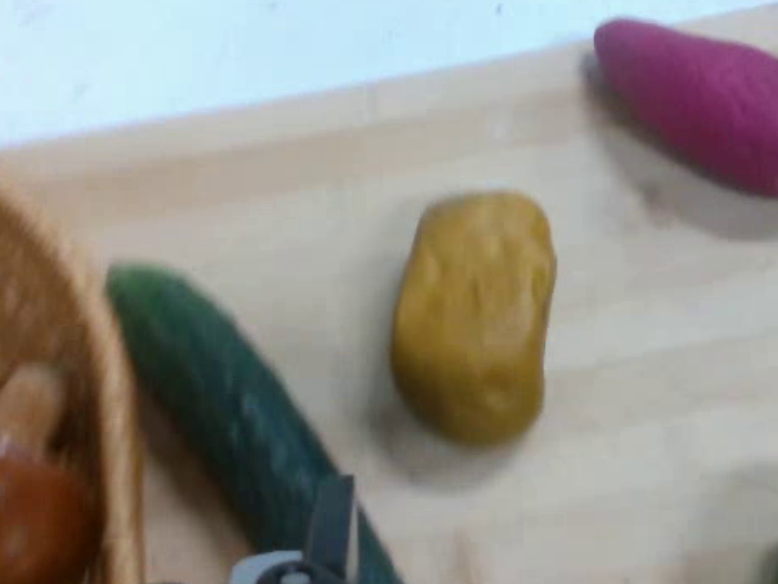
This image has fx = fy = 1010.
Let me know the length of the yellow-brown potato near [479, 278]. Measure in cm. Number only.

9.0

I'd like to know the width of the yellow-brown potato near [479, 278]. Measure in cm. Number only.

5.1

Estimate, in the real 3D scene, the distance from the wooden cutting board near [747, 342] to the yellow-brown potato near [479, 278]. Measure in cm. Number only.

11.1

